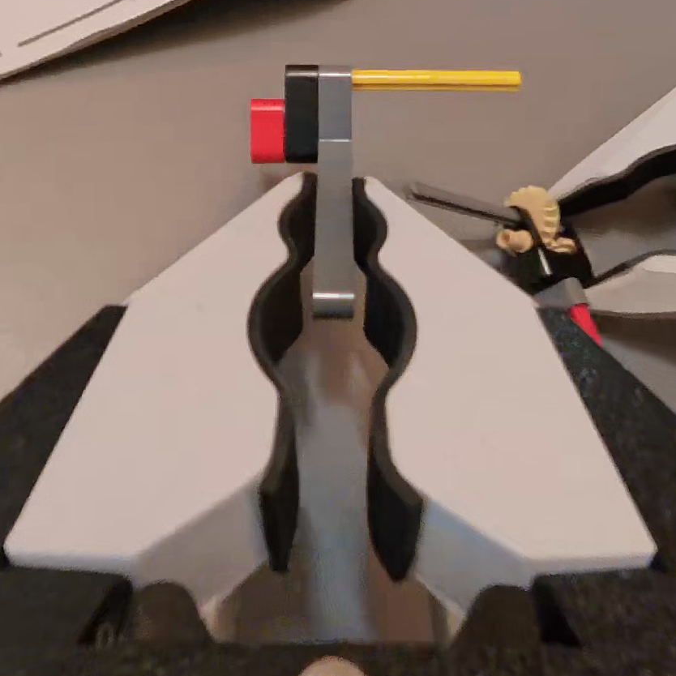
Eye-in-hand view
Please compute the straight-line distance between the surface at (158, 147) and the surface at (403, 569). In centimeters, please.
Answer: about 13.1 centimeters
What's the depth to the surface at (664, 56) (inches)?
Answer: about 9.5 inches
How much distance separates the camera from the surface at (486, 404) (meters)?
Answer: about 0.083 meters
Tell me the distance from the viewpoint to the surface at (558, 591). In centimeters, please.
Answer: about 6.6 centimeters
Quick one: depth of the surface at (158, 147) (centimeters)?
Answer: about 17.0 centimeters
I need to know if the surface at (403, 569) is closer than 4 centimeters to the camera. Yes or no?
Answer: no
